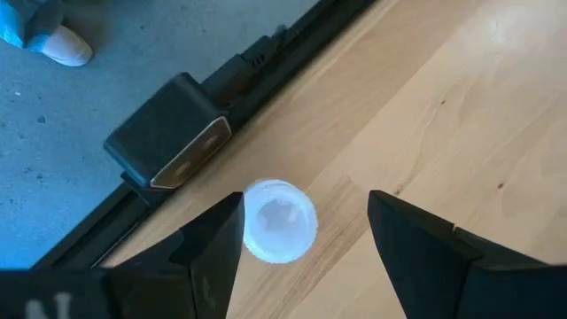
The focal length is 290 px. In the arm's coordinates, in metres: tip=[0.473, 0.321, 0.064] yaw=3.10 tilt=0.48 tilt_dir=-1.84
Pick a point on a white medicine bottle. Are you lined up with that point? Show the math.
White medicine bottle: at (279, 222)
Spot straight below the gripper: (307, 207)
Error right in the image ≈ -0.012 m
Error up in the image ≈ -0.006 m
Image right, in the arm's axes = (cos(yaw), sin(yaw)) = (cos(3.10), sin(3.10)) = (-0.999, 0.042)
Image up, in the arm's axes = (-sin(yaw), cos(yaw)) = (-0.042, -0.999)
Move = error right * image right + error up * image up = -0.012 * (-0.999, 0.042) + (-0.006) * (-0.042, -0.999) = (0.012, 0.005) m
Goal = tip + move = (0.473, 0.321) + (0.012, 0.005) = (0.485, 0.326) m
Distance to move = sqrt(0.012^2 + 0.005^2) = 0.013 m
Lined up (within 0.02 m)? 0.013 < 0.02, so yes
